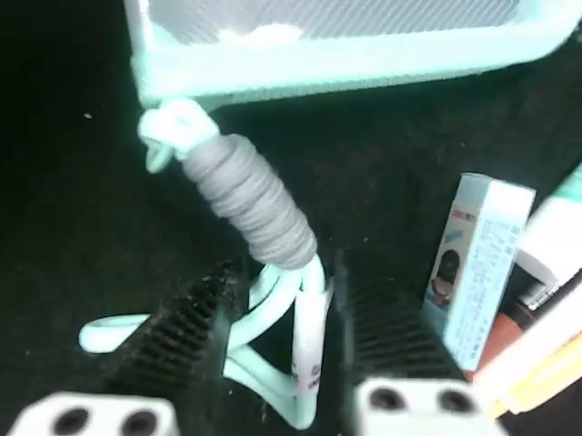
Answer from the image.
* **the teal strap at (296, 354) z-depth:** 12 centimeters.
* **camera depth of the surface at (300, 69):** 9 centimeters.
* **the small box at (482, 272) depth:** 13 centimeters.
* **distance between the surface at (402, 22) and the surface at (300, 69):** 5 centimeters.
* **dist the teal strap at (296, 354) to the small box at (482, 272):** 6 centimeters.
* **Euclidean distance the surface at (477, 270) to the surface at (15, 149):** 14 centimeters.
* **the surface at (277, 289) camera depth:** 11 centimeters.
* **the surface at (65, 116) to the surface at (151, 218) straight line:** 4 centimeters.
